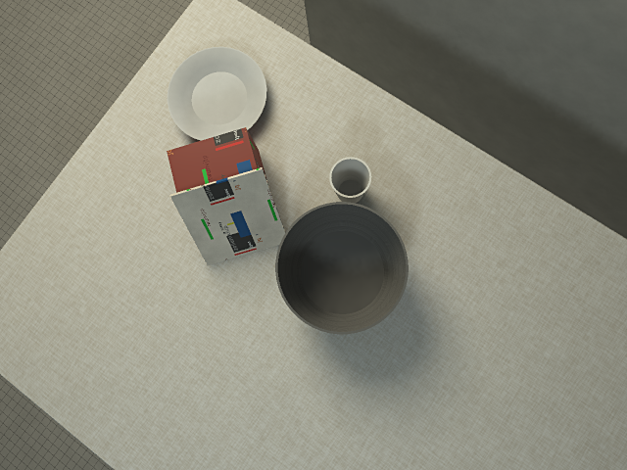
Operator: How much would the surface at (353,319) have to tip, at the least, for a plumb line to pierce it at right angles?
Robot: 72°.
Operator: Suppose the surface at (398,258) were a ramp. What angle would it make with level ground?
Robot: 81°.
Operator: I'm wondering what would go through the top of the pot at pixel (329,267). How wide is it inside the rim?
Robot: 7.4 inches.
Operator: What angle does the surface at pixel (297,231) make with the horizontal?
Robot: 82°.
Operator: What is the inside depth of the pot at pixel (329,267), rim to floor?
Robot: 4.2 inches.
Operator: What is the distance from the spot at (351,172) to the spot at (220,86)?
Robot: 11.7 inches.
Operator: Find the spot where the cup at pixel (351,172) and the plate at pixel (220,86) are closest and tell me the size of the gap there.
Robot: 7.0 inches.
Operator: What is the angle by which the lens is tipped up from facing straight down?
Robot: 10°.
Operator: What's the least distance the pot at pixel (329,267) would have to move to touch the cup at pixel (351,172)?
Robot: 0.5 inches.
